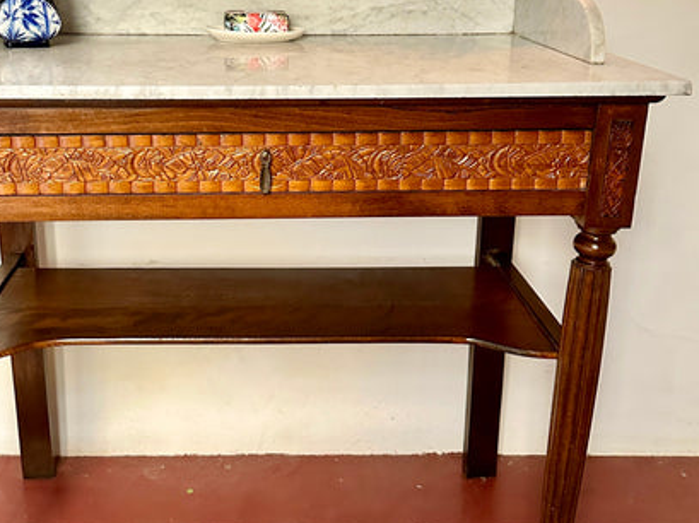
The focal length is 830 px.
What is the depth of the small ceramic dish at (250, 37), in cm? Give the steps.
Edges: (209, 35), (303, 34)
True size ≈ 19.3 cm
Size in pixels = sqrt((303 - 209)^2 + (35 - 34)^2) = 94 px
Depth = focal length * true size / size in pixels = 830 * 19.3 / 94 = 170.4 cm
